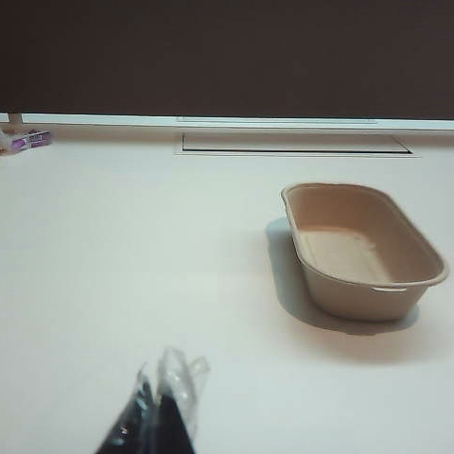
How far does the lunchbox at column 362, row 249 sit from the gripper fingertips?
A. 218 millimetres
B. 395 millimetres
B.
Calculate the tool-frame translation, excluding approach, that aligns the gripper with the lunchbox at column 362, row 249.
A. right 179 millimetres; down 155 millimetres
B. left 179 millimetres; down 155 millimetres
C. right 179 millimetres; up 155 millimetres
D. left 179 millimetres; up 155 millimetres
A.
